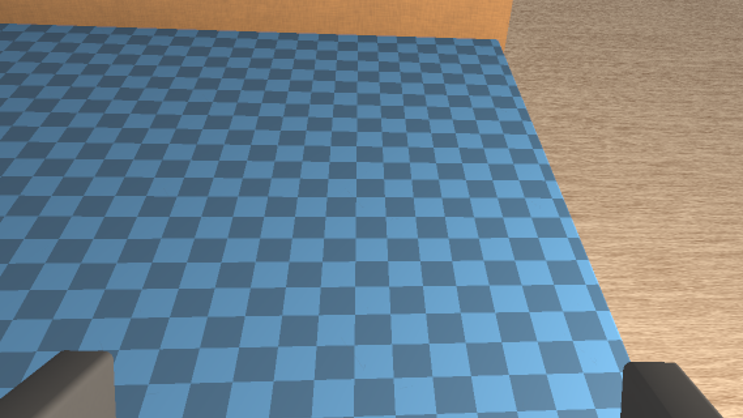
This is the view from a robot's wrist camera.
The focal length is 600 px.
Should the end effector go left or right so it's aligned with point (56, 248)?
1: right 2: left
2
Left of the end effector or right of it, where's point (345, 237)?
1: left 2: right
1
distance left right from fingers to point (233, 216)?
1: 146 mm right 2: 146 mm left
2
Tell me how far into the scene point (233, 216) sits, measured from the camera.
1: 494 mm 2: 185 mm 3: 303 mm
1
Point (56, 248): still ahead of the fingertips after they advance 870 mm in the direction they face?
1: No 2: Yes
1
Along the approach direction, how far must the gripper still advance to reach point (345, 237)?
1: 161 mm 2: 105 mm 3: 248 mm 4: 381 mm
4
